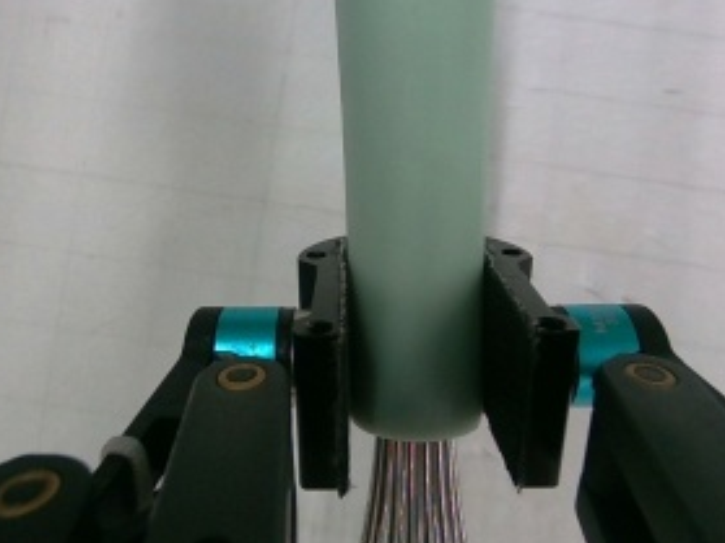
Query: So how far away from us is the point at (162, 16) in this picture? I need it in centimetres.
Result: 14.6 cm
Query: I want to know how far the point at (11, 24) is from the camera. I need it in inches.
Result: 5.8 in
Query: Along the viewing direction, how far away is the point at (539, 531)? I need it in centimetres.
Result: 14.1 cm
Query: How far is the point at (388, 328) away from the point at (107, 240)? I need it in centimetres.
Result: 9.0 cm
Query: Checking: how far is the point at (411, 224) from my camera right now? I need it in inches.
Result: 3.4 in
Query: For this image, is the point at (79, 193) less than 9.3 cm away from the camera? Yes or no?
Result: No
